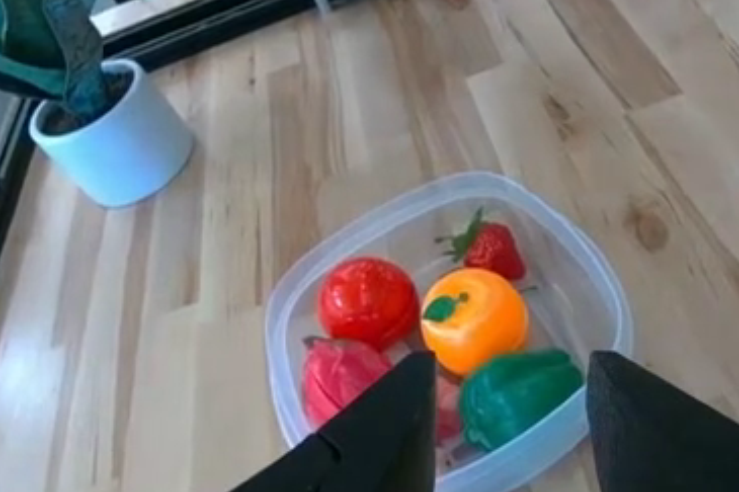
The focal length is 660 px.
Swinging the camera to the right, is the strawberry at pixel (493, 248) lost from view earlier or later than the middle of the current shot?
Answer: later
Where should a robot be, left or right of the strawberry at pixel (493, 248), to push it away from the side edge of the picture it's nearest?
Answer: right
